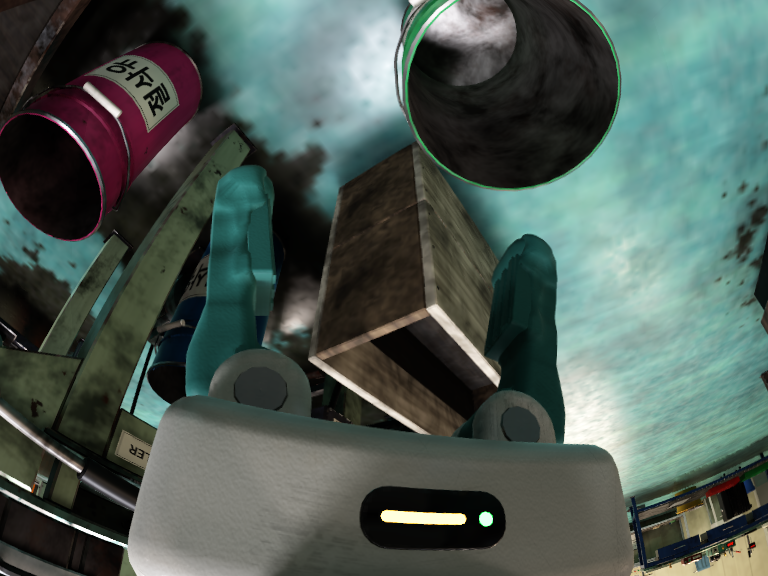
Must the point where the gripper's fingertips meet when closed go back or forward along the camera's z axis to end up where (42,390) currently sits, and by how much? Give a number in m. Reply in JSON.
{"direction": "forward", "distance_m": 0.156}

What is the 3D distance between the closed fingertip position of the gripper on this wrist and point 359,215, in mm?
583

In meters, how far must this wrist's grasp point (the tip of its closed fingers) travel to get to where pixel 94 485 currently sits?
0.370

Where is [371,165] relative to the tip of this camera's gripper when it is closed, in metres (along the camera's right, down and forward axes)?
(-0.028, -0.233, 0.674)

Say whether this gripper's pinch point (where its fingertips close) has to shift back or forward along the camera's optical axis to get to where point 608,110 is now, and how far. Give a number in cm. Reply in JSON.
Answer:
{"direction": "forward", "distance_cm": 22.4}

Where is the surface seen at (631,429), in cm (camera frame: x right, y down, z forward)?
(137.2, 78.4, 181.8)

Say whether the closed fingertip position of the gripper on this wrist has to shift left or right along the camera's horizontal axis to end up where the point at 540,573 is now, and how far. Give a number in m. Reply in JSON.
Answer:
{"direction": "right", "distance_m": 0.018}

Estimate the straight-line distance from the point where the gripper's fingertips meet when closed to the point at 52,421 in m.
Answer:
0.387

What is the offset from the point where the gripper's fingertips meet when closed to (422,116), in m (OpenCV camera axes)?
(0.043, -0.185, 0.323)

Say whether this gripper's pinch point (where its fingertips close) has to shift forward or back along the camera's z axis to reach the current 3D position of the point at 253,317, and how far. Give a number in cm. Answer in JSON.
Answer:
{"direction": "back", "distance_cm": 4.4}

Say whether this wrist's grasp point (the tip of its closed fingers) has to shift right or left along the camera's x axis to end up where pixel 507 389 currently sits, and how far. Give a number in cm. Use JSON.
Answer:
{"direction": "right", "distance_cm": 2.5}

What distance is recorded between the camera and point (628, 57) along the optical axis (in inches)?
23.00

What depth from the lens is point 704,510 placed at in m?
4.542

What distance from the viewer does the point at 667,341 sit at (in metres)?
1.233

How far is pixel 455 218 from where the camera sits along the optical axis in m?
0.728

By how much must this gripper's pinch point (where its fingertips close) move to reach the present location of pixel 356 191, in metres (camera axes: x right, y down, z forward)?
(-0.057, -0.170, 0.644)

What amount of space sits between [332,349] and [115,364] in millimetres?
271

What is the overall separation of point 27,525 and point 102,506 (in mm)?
261

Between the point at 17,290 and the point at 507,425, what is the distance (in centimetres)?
178.3

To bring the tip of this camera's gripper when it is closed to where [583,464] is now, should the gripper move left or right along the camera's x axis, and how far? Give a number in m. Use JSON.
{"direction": "right", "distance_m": 0.029}
